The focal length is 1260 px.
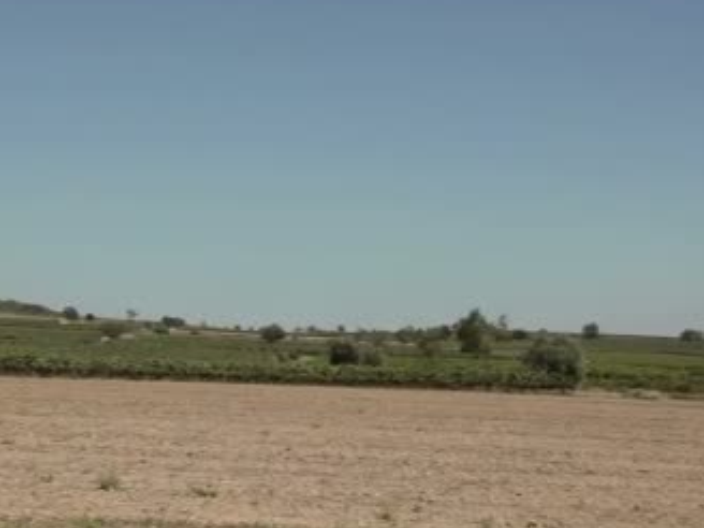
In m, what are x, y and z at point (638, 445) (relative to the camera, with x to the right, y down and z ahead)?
(7.86, 4.99, 35.24)

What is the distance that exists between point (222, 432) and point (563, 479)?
10.1 metres

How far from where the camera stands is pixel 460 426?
1519 inches

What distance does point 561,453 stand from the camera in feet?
103

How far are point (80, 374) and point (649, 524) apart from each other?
43.3 m

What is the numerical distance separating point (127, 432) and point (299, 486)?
1020 centimetres

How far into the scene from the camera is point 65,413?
119ft

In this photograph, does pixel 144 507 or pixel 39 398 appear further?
pixel 39 398

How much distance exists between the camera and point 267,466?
2495 cm

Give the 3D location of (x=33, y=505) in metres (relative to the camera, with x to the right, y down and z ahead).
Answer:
(-4.65, 3.53, 18.17)

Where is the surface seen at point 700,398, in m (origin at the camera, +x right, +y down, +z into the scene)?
(17.61, 6.80, 65.06)

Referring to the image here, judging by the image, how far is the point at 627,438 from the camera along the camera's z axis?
37344mm

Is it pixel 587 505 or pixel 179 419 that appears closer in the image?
pixel 587 505

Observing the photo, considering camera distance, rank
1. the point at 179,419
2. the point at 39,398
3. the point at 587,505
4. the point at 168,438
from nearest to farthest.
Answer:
the point at 587,505 → the point at 168,438 → the point at 179,419 → the point at 39,398

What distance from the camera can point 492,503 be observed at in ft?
69.5

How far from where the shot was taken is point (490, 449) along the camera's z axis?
3142 centimetres

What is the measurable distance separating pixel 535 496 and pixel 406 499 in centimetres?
271

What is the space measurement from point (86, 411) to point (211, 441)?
9024 mm

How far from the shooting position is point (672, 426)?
4369cm

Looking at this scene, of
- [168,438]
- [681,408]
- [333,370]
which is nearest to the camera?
[168,438]

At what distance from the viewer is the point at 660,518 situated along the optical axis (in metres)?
20.5

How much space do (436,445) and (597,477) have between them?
5.93 metres
